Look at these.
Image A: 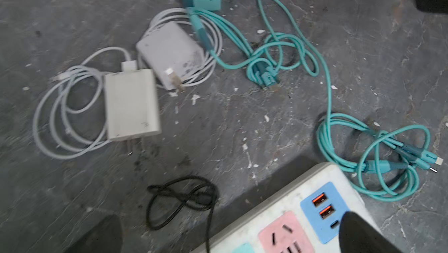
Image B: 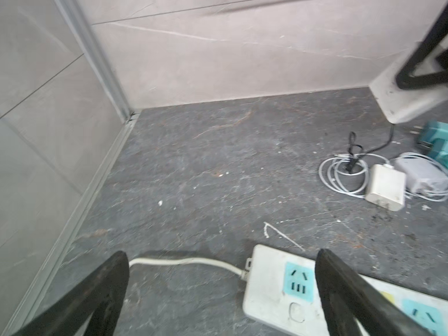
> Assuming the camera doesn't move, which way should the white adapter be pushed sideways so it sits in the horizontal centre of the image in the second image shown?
left
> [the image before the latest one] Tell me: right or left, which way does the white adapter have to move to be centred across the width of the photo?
right
